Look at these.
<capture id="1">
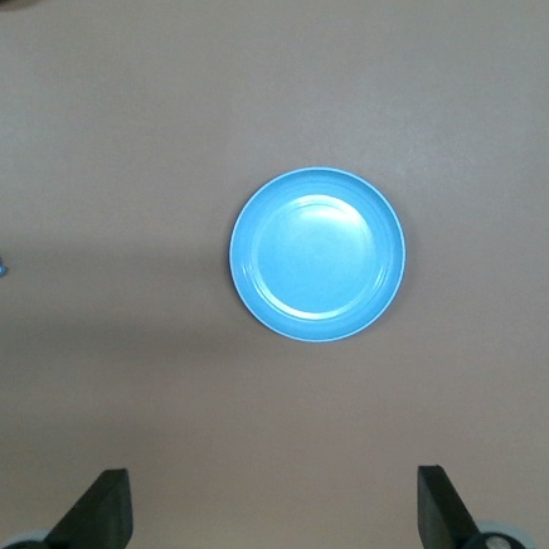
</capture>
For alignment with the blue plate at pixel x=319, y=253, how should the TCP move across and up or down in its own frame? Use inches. Right: 1.1in, then up: 2.4in
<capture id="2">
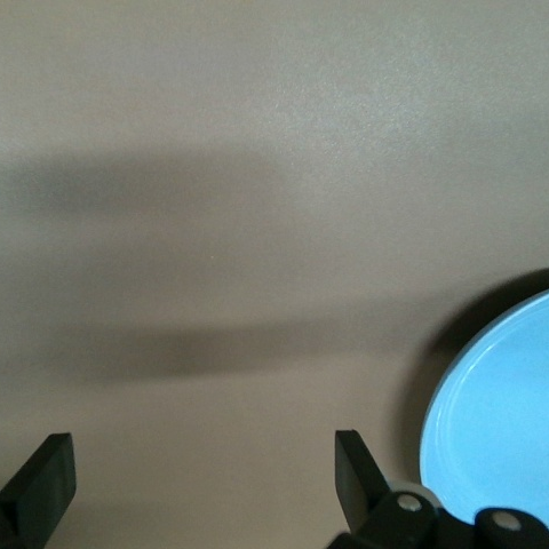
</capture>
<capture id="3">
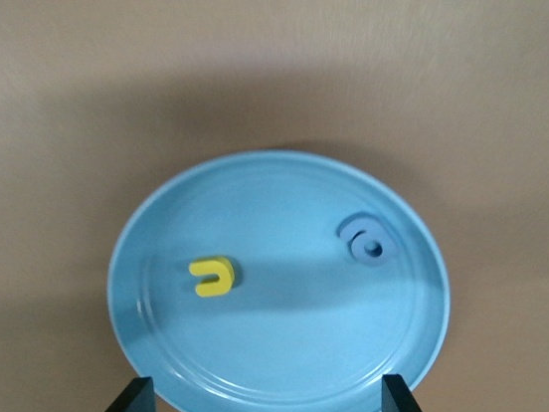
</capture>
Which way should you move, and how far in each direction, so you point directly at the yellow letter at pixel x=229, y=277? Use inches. Left: 1.1in, then up: 1.2in
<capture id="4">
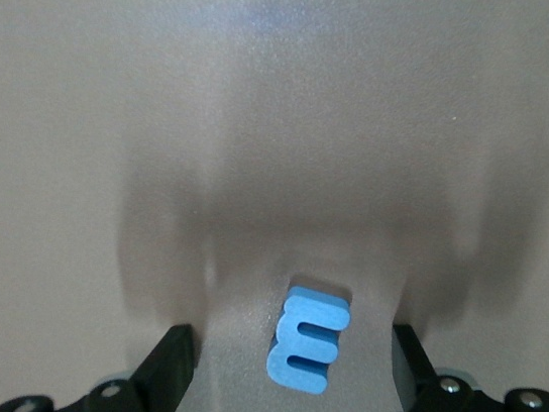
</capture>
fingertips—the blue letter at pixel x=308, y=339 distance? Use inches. Approximately 1.1in
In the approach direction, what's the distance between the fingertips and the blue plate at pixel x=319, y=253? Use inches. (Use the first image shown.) Approximately 16.3in
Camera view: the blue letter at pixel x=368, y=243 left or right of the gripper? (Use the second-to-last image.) Right
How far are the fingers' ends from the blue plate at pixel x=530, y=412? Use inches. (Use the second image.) Approximately 8.2in
